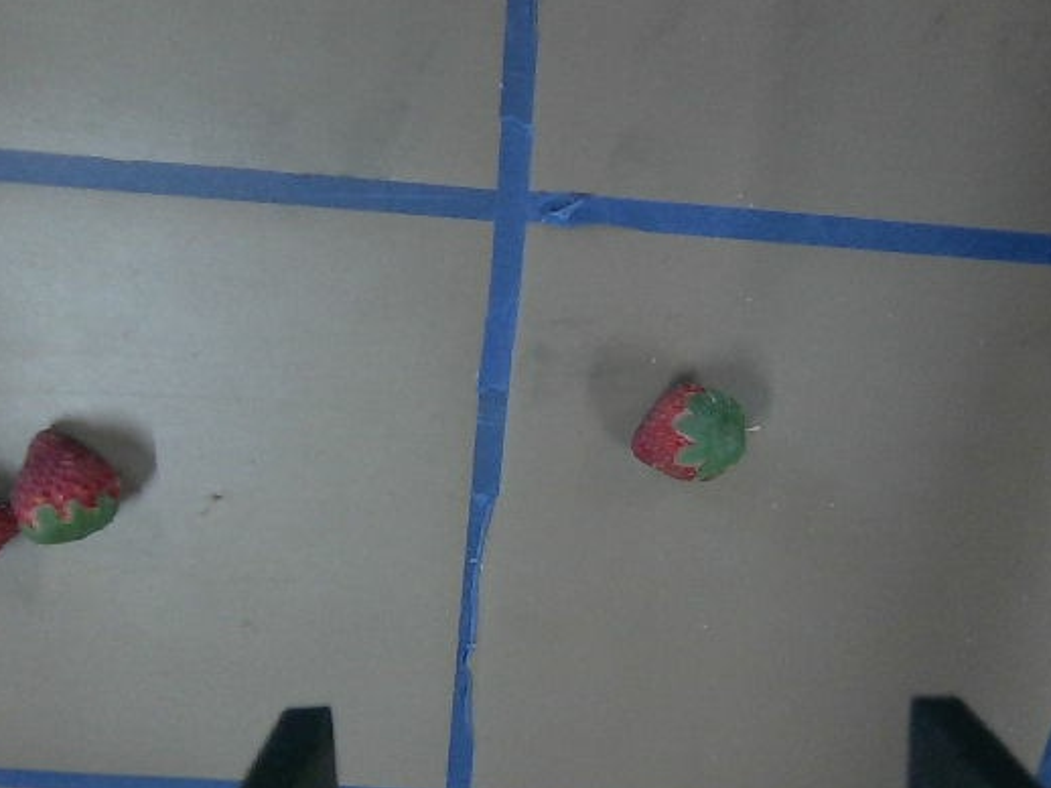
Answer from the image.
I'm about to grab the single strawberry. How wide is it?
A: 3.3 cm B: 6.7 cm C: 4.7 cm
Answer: A
